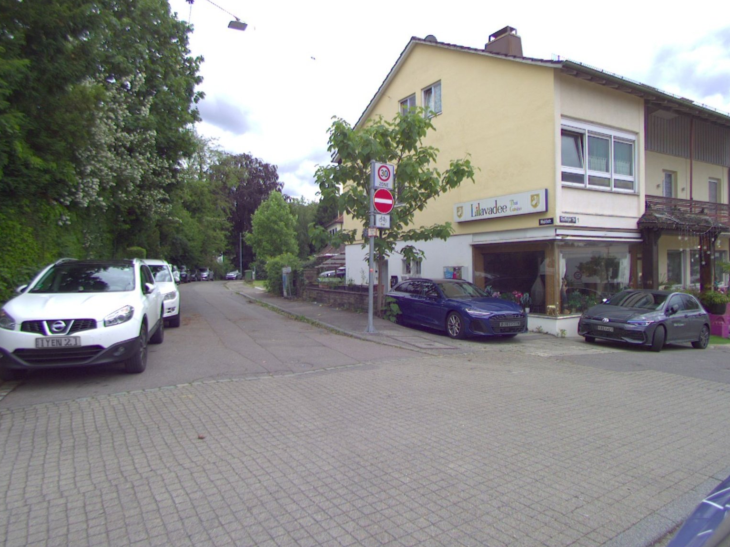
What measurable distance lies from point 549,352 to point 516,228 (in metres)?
5.20

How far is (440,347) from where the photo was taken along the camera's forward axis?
960 cm

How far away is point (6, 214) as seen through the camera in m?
8.28

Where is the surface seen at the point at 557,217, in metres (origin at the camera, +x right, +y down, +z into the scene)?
(5.20, -1.46, 13.14)

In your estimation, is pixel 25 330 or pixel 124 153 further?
pixel 124 153

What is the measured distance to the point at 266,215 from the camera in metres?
44.3

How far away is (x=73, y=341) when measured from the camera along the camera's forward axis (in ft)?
18.5

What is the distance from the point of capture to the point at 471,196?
15684 mm

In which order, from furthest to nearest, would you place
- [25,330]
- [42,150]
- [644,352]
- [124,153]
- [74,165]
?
[124,153] → [644,352] → [74,165] → [42,150] → [25,330]

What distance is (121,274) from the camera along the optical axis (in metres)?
7.89

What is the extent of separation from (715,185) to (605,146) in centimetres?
1026

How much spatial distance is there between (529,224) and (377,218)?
17.4 ft

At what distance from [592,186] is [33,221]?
14100 mm

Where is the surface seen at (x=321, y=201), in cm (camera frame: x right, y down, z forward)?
(-132, -212, 1426)

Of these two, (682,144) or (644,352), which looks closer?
(644,352)

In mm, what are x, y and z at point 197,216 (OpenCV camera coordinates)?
(-19878, -6465, 54815)

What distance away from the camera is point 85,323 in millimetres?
5741

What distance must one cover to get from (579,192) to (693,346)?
481 cm

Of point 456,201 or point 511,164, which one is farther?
point 456,201

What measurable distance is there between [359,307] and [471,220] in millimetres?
4632

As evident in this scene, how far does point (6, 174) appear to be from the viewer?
27.4ft

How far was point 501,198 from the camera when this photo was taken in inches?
569

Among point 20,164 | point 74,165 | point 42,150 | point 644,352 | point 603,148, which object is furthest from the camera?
point 603,148
